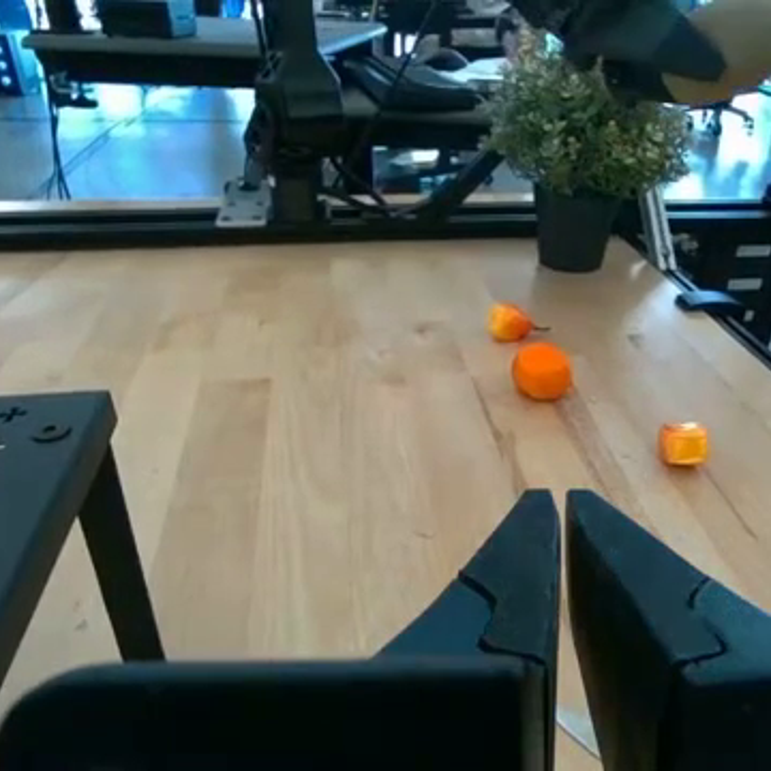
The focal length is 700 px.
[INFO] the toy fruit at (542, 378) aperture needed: 1.5 inches
